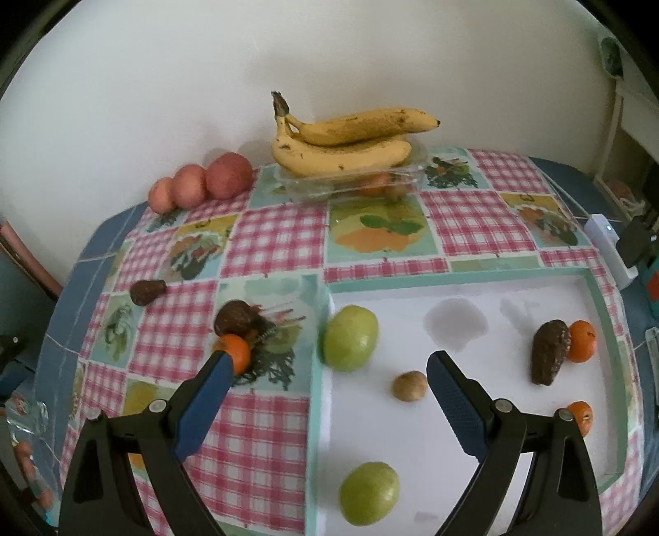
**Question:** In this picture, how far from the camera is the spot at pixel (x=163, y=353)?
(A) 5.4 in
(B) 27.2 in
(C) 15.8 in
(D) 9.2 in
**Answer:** D

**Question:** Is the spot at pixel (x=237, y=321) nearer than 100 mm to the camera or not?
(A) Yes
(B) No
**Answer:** B

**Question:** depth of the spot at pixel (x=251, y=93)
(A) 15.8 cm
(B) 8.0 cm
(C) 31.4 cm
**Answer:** C

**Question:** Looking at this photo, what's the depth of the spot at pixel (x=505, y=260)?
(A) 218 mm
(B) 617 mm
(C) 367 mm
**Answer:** A

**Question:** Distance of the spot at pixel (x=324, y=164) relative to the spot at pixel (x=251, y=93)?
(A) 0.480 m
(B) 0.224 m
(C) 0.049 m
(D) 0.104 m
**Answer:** B

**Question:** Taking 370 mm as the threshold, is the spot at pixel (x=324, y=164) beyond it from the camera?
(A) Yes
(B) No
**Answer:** B

